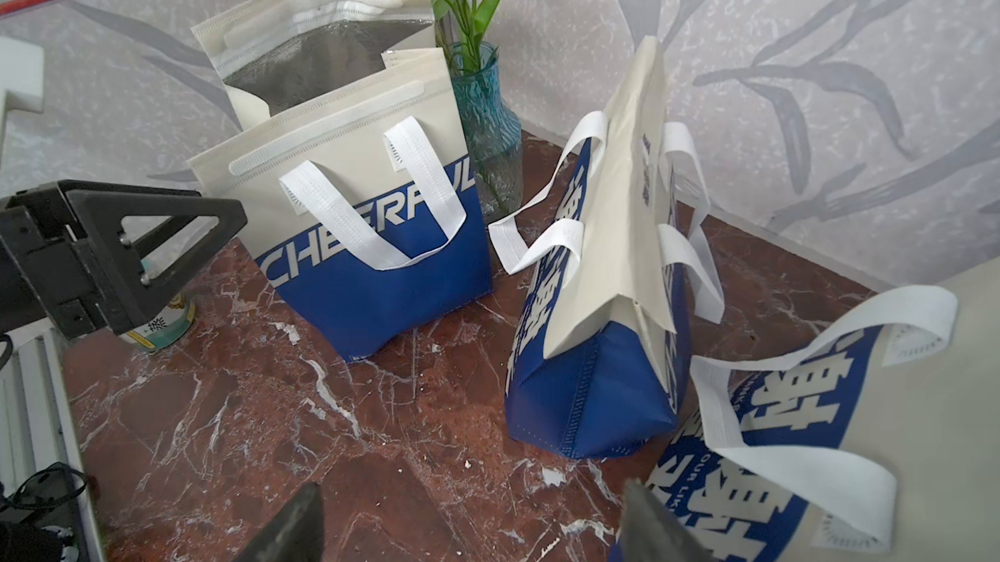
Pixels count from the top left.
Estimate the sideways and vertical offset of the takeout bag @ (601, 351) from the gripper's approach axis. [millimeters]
right: 80mm / down: 69mm

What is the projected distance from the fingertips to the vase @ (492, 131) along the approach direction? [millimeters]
roughly 431mm

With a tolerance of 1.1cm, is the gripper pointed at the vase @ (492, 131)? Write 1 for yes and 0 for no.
0

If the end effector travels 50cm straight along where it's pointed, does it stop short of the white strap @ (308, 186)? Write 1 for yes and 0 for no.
0

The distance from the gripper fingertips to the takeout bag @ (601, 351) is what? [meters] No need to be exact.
roughly 0.18m

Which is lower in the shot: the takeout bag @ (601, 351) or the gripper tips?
the gripper tips

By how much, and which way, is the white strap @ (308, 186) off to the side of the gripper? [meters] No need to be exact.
left: 0.12m

